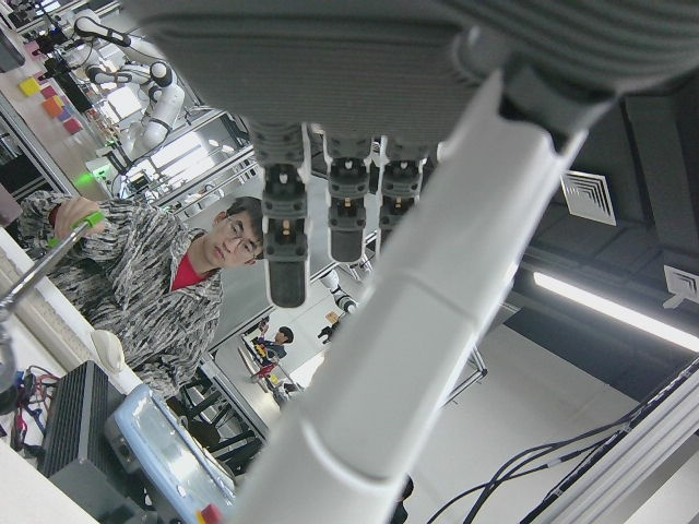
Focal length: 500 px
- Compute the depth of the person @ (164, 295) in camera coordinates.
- approx. 1.505 metres
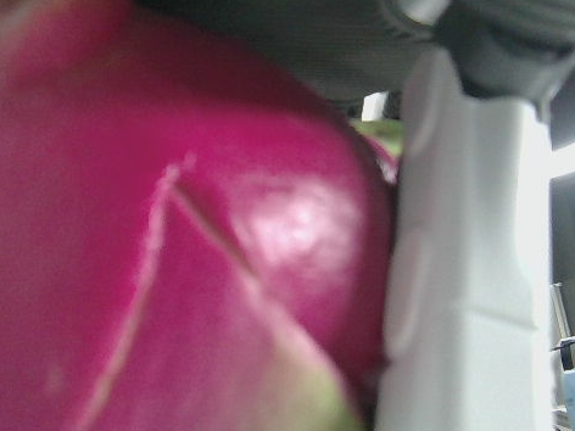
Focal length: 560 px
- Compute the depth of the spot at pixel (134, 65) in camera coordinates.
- approx. 0.073 metres
